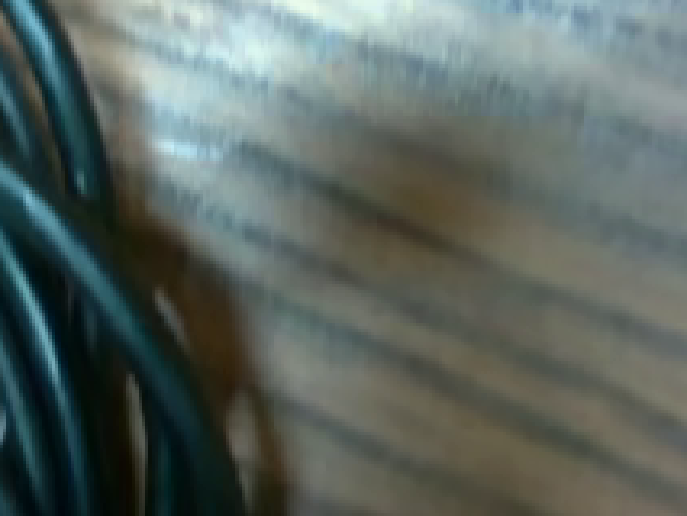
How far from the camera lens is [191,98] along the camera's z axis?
0.108 m

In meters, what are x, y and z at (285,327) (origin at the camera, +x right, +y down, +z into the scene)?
(-0.006, 0.007, 0.109)

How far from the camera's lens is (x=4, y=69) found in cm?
10.2

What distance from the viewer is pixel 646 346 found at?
0.354 ft

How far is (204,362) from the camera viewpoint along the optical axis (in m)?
0.109

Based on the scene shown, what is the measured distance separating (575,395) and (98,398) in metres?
0.047

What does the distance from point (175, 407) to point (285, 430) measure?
0.066 feet

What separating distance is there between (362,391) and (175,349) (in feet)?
0.080

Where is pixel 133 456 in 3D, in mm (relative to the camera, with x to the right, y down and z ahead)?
(-22, 21, 108)

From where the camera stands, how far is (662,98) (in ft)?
0.350

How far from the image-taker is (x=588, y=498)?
10.9 cm

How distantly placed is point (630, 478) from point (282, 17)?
5.7 centimetres

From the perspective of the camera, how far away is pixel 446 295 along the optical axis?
108mm

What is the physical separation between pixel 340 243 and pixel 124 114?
0.026 m

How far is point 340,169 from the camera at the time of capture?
4.24 inches

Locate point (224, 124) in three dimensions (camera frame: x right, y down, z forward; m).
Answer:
(-0.013, -0.014, 0.108)

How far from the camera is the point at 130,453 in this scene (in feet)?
0.352

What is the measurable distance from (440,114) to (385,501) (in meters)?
0.040
